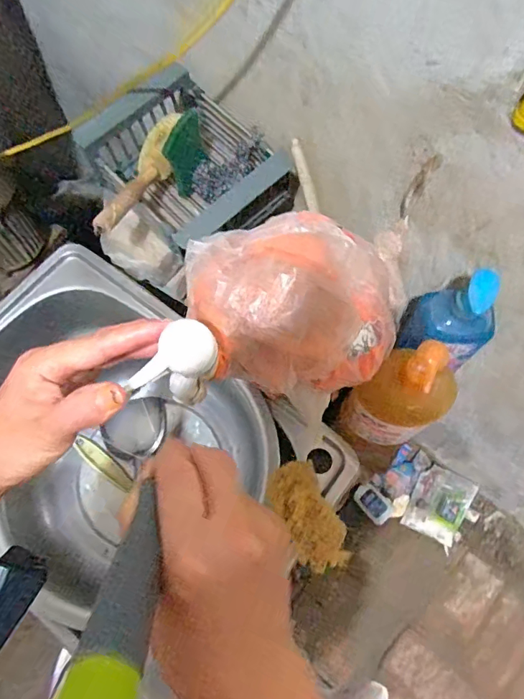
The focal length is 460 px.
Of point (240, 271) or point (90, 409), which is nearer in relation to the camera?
point (90, 409)

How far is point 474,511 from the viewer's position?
116.7 centimetres

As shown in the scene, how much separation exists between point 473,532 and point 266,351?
111.5 centimetres

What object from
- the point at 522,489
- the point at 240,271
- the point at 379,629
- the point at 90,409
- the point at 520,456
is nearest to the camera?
the point at 90,409

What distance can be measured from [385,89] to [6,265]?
2.238 ft

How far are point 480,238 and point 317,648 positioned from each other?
0.985 meters

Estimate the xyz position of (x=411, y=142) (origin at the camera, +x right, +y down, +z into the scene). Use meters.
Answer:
(0.172, -0.238, 0.535)

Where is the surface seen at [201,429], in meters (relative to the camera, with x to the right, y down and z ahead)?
(-0.089, 0.118, 0.685)

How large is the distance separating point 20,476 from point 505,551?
4.074 feet

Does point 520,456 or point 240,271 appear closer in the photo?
point 240,271

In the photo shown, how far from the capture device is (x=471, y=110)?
0.459m

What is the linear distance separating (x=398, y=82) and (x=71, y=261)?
492 millimetres

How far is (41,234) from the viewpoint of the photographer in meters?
0.845

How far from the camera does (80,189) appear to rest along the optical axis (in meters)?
0.854

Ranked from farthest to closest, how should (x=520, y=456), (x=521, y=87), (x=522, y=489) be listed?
(x=522, y=489) → (x=520, y=456) → (x=521, y=87)

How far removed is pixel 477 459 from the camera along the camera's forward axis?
1.053 m

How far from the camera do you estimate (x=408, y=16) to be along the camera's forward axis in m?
0.432

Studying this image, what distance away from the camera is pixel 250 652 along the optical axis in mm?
201

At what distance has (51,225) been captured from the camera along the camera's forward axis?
2.791 feet

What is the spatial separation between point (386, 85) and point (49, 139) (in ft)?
1.862

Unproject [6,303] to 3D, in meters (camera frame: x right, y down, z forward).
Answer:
(-0.365, -0.066, 0.664)

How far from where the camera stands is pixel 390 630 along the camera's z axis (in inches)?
43.46

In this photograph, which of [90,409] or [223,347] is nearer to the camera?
[90,409]
